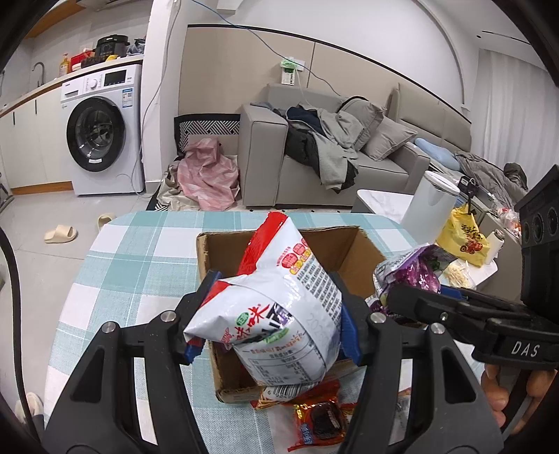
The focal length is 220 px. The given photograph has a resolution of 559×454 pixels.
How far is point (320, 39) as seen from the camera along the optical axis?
151.9 cm

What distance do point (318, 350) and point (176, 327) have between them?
54mm

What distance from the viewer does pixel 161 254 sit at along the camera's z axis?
0.363 meters

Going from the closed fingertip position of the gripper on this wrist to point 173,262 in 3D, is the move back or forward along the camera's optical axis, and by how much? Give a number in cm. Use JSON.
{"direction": "forward", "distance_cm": 22.1}

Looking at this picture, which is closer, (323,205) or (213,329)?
(213,329)

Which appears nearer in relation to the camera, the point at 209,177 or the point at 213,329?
the point at 213,329

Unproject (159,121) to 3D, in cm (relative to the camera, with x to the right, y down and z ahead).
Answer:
(-66.3, -56.0, 102.3)

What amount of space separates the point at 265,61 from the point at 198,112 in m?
0.768

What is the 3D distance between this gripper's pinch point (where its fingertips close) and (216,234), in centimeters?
14.3

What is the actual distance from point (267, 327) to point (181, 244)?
37.4 centimetres

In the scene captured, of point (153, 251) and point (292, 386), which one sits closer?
point (292, 386)

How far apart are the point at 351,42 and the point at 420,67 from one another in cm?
113.2

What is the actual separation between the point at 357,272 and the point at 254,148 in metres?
0.867

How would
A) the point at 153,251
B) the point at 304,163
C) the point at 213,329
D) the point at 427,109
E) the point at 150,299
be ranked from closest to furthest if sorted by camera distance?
1. the point at 213,329
2. the point at 150,299
3. the point at 153,251
4. the point at 304,163
5. the point at 427,109

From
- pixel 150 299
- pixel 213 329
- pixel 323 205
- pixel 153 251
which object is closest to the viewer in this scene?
pixel 213 329

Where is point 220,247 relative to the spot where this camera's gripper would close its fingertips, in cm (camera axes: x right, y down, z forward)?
(-6.7, 0.1, 13.4)

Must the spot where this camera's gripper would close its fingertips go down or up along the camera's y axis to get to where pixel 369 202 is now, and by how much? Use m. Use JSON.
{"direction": "up", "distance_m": 0.106}

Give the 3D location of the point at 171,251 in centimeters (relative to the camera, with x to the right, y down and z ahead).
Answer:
(-19.6, 6.3, 37.3)

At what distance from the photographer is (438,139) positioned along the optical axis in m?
2.204

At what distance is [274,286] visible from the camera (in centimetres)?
7.6

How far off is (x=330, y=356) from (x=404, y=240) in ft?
1.818

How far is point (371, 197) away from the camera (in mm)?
917

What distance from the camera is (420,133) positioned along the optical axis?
6.878ft

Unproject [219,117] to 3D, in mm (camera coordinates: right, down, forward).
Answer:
(-480, -898, 1712)

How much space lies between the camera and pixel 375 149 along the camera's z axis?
5.479 feet

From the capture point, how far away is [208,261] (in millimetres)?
254

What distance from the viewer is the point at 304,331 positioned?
0.070m
